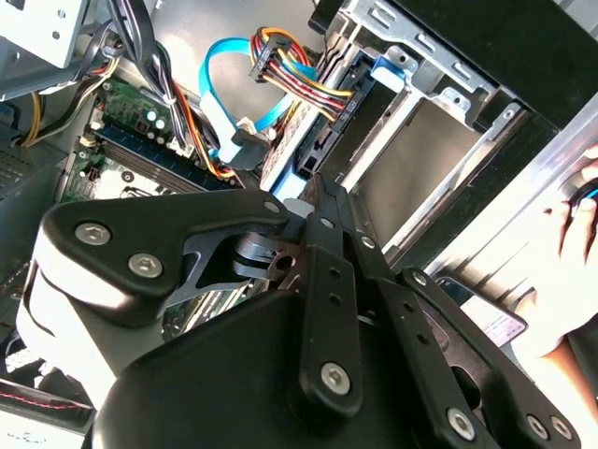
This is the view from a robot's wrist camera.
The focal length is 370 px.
Question: Point to the cage, then give the depth in mm.
Answer: (420, 158), 279 mm

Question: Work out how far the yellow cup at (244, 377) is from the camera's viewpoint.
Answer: This photo doesn't show any yellow cup.

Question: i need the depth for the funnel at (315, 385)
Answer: I don't see any funnel in this image.

Question: Looking at this photo, what's the depth of pixel (222, 274)?
Answer: 110 mm.

